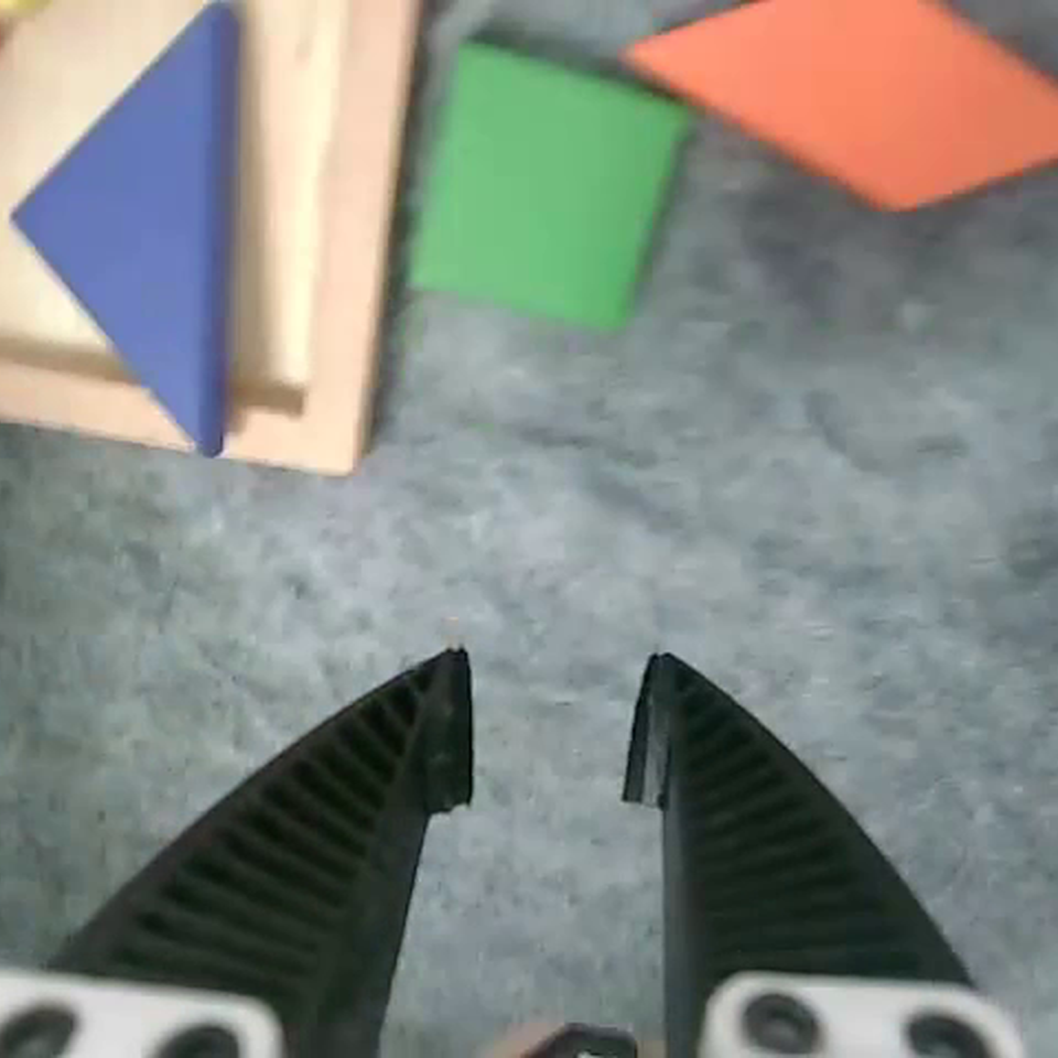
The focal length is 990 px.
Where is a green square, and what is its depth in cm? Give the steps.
Location: (556, 159)
Edges: (511, 308), (577, 74)
Apparent size = sqrt((577 - 511)**2 + (308 - 74)**2) = 243 px
Physical size ~ 3.6 cm
Depth = focal length * physical size / apparent size = 990 * 3.6 / 243 = 14.7 cm
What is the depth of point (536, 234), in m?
0.16
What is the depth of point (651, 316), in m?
0.17
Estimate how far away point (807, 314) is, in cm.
17.2
